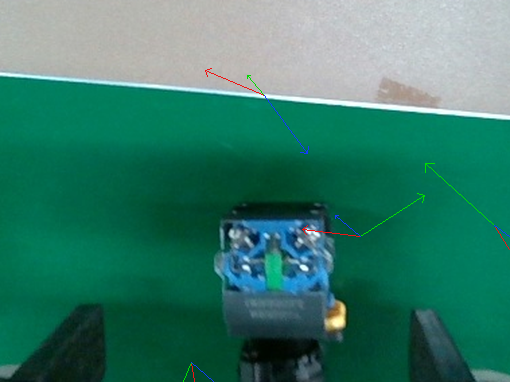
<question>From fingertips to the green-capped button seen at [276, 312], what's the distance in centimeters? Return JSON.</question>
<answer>{"estimate_cm": 1.1}</answer>
